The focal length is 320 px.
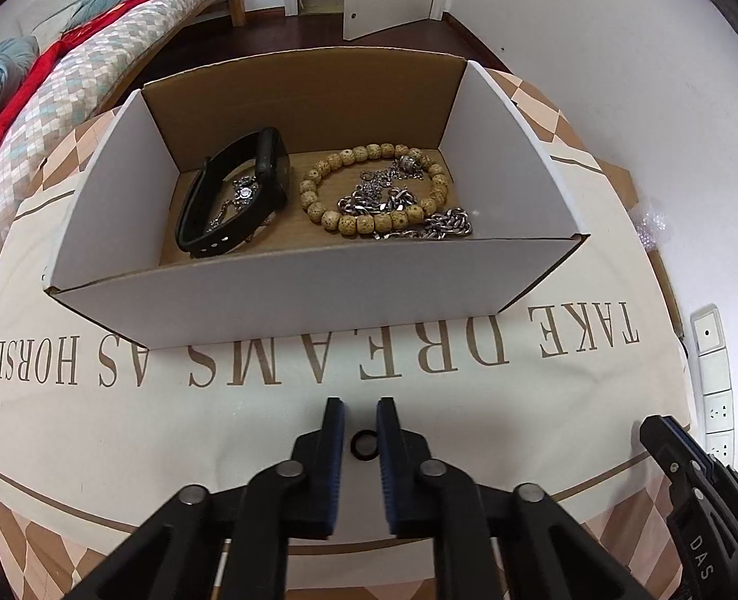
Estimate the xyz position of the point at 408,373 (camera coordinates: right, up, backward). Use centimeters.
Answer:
(1.8, -3.2, -13.8)

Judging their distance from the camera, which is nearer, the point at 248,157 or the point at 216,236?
the point at 216,236

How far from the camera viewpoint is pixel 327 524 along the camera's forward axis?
6.1 centimetres

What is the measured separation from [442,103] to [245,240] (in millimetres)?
137

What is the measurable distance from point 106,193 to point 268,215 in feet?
0.27

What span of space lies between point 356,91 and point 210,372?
0.16m

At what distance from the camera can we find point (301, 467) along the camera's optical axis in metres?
0.07

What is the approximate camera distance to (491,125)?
0.421 ft

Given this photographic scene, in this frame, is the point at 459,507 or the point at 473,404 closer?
the point at 459,507

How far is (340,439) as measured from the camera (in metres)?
0.10

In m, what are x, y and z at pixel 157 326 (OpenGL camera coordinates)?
(-0.083, -0.009, -0.106)

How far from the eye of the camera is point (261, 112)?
148mm

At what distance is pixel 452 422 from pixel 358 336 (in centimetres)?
5.7

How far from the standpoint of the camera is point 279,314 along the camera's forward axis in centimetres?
11.3

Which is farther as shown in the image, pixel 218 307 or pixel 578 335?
pixel 578 335

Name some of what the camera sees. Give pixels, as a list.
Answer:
- black ring [363, 445]

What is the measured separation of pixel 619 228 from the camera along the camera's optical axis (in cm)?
19.5

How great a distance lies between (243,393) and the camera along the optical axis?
0.418 feet
